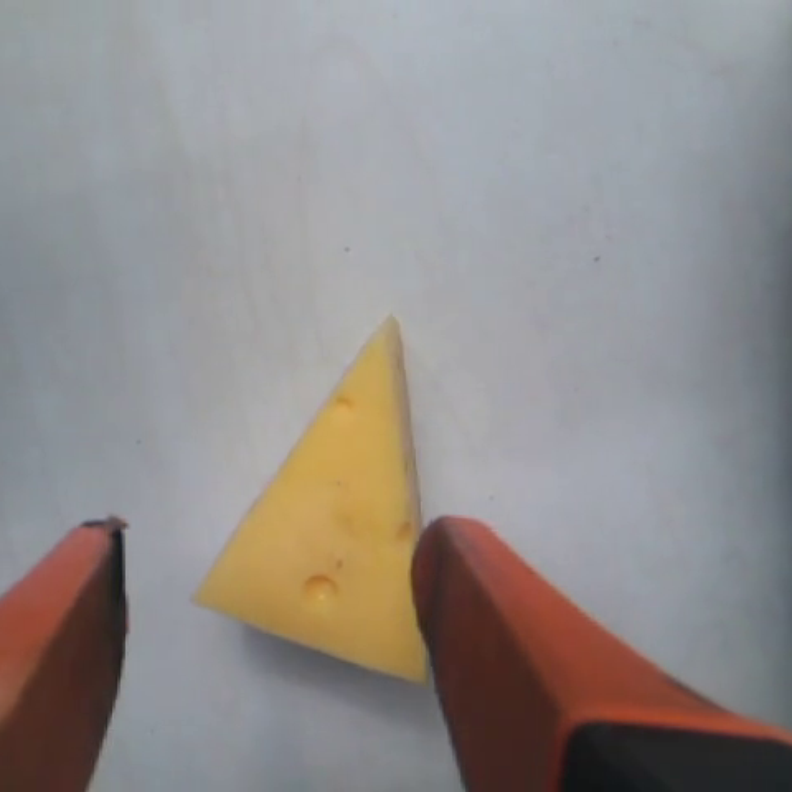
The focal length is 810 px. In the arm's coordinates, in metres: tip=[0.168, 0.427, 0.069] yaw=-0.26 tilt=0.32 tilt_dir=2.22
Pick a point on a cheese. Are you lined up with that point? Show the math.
Cheese: pixel (337, 513)
Where the gripper would land: (331, 488)
Offset right in the image ≈ 0.003 m
Offset up in the image ≈ -0.006 m
Image right, in the arm's axes = (cos(yaw), sin(yaw)) = (cos(-0.26), sin(-0.26)) = (0.966, -0.257)
Image up, in the arm's axes = (-sin(yaw), cos(yaw)) = (0.257, 0.966)
Move = offset right × image right + offset up × image up = 0.003 × (0.966, -0.257) + (-0.006) × (0.257, 0.966) = (0.001, -0.007) m
Target = tip + move = (0.168, 0.427) + (0.001, -0.007) = (0.169, 0.420) m
Distance to move = √(0.001² + (-0.007)²) = 0.007 m
Lined up (within 0.02 m)? 0.007 < 0.02, so yes
